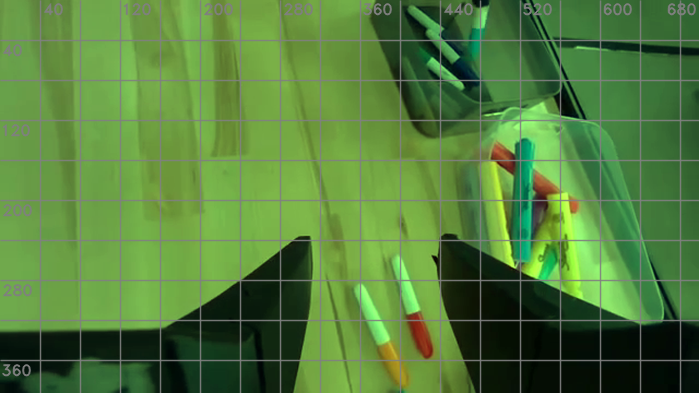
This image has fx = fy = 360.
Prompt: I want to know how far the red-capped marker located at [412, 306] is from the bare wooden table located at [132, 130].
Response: 27.2 centimetres

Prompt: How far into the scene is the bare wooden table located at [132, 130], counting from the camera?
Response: 28.7 centimetres

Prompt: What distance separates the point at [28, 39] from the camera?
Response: 28.4 centimetres

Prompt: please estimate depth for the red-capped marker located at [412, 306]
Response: 30.4 centimetres

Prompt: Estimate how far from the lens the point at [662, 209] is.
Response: 182.2 centimetres

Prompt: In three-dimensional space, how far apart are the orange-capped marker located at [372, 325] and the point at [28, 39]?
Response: 36.0 centimetres

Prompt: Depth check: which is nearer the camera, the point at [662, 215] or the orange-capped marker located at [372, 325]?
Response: the orange-capped marker located at [372, 325]

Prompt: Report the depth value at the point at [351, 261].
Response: 31.0 centimetres

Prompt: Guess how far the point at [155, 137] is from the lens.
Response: 29.1 centimetres

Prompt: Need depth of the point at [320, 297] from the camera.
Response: 29.1 centimetres

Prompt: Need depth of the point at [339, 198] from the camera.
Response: 32.6 centimetres

